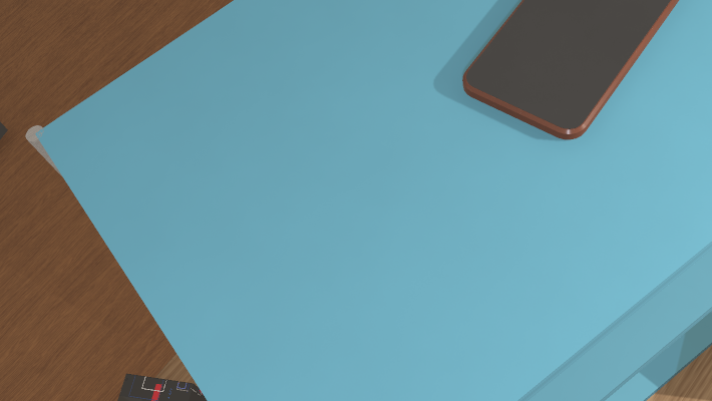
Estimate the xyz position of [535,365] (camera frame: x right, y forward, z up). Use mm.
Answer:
(79, 342, -72)

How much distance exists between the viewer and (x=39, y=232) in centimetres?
188.4

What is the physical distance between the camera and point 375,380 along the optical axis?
35.0 centimetres

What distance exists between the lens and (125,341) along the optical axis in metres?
1.698

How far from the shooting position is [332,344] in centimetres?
36.2

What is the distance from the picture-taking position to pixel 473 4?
45.1 centimetres

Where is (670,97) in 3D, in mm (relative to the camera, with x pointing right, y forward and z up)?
(159, 398, 52)

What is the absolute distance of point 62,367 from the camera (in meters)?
1.692

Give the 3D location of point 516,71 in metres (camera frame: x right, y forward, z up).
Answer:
(0.084, 0.412, 0.068)

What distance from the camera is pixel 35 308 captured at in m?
1.779

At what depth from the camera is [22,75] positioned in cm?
216.0

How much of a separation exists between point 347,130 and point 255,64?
77 mm

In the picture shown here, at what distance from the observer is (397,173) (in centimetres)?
40.3
